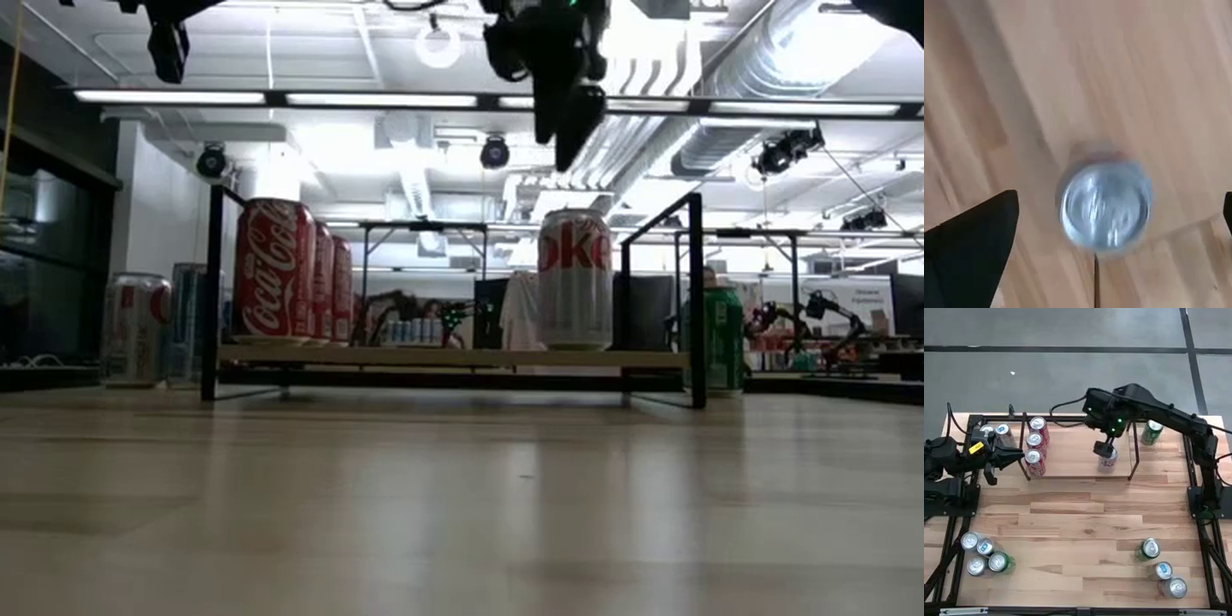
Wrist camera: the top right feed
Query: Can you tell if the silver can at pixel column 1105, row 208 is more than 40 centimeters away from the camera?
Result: No.
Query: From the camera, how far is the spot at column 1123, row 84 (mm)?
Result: Measured from the camera, the spot at column 1123, row 84 is 277 millimeters away.
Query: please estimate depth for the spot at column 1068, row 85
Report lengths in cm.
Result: The spot at column 1068, row 85 appears at a camera distance of 28.0 centimeters.
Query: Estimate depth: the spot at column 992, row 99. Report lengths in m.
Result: Measured from the camera, the spot at column 992, row 99 is 0.330 meters away.
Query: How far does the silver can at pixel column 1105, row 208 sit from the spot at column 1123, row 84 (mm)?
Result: Measured point to point, the spot at column 1123, row 84 and the silver can at pixel column 1105, row 208 are 153 millimeters apart.
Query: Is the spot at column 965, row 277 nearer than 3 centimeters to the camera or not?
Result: No.
